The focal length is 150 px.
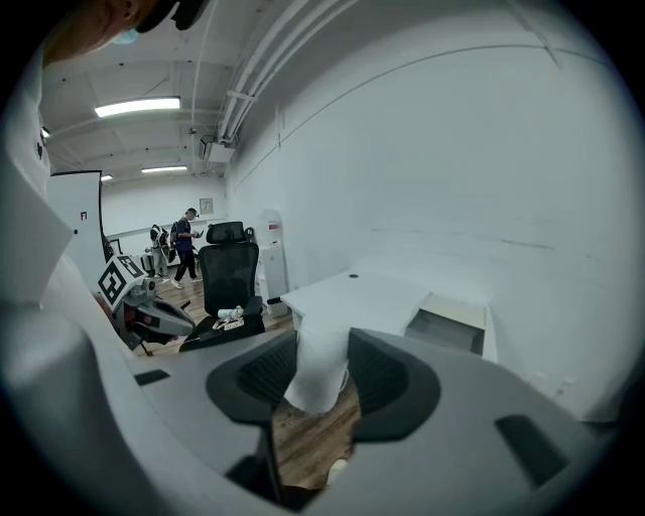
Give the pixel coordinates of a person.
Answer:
[186, 243]

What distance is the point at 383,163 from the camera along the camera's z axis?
781 millimetres

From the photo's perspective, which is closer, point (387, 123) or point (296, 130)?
point (387, 123)

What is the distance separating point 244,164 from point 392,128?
2.851 metres

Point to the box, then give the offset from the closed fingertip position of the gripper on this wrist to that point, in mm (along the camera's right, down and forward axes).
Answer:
(448, 326), offset (431, 176, 296)

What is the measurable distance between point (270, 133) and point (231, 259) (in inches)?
70.38

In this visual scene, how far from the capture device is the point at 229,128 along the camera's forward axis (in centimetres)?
166.4

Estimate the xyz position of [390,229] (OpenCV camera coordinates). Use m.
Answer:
(0.394, -0.171, 0.842)

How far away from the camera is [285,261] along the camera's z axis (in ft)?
6.058

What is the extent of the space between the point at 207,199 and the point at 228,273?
429.4 centimetres

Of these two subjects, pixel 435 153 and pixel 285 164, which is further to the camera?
pixel 285 164

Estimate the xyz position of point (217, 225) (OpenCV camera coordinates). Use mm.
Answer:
(-823, -257, 1028)

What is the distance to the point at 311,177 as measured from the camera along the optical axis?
1.238 m

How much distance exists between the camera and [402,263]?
32.41 inches

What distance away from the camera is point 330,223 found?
1.186 meters

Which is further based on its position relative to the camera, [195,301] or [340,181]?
[195,301]

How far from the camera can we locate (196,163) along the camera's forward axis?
2721 millimetres

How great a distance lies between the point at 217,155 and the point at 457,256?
4.041 metres

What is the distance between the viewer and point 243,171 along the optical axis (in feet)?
8.405
